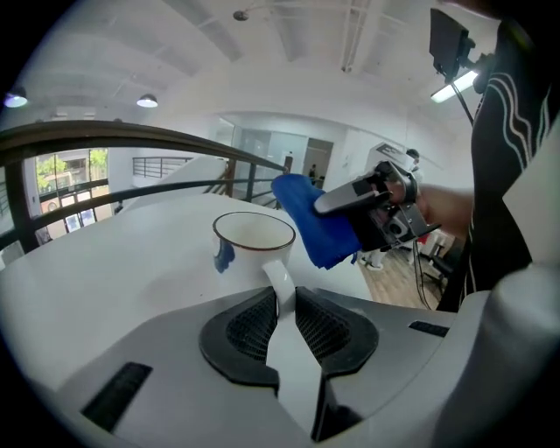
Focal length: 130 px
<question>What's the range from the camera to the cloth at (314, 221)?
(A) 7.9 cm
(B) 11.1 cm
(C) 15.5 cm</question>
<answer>(C)</answer>
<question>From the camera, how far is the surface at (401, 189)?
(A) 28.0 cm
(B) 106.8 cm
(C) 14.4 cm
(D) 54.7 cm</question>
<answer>(C)</answer>
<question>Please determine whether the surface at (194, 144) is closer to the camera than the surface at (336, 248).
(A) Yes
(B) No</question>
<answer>(B)</answer>
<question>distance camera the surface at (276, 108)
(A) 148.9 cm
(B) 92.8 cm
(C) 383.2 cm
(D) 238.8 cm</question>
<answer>(D)</answer>
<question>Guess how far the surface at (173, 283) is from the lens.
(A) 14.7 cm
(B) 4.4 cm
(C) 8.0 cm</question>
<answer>(A)</answer>
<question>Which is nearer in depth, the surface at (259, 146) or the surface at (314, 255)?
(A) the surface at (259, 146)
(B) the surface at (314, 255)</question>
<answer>(B)</answer>
